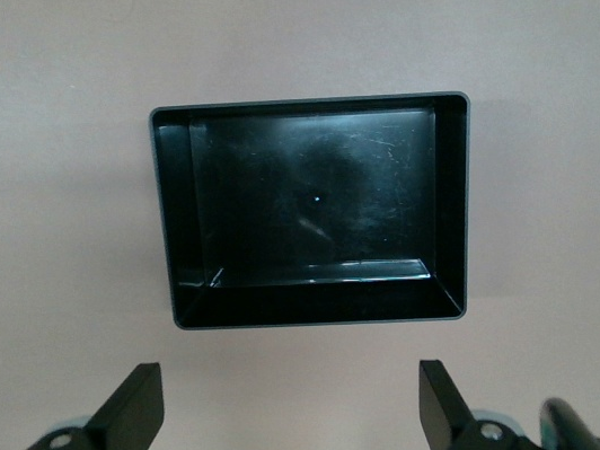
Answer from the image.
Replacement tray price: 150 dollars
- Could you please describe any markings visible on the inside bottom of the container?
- The inside bottom has light scratches and scuff marks.
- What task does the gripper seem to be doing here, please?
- Possibly approaching an empty tray
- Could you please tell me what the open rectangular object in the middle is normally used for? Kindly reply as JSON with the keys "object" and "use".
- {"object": "tray", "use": "holding or carrying items"}
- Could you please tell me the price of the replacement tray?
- The replacement tray costs 150 dollars.
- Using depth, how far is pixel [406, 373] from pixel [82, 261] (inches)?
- 18.3 in
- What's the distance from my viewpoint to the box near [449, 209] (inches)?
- 19.9 in
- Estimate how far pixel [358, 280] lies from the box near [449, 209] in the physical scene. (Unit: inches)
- 6.0 in
